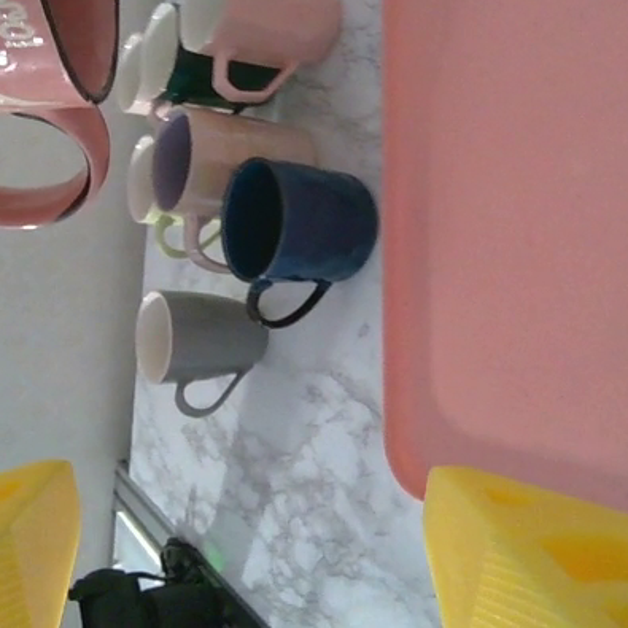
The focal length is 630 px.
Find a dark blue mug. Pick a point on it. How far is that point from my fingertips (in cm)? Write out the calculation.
Where the fingertips would meet: pixel (251, 493), depth ≈ 9.3 cm
Dark blue mug: pixel (299, 221), depth ≈ 41.0 cm
Forward = object depth - fingertip depth = 41.0 - 9.3 = 31.7 cm
Right of the fingertips ≈ 3.3 cm
Down from the fingertips ≈ -5.6 cm
Distance = √(forward² + right² + down²) = √(31.7² + 3.3² + (-5.6)²) = 32.4 cm
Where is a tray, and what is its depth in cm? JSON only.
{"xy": [571, 8], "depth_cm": 32.6}
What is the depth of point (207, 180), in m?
0.47
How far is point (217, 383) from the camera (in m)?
0.65
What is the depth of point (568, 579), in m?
0.06
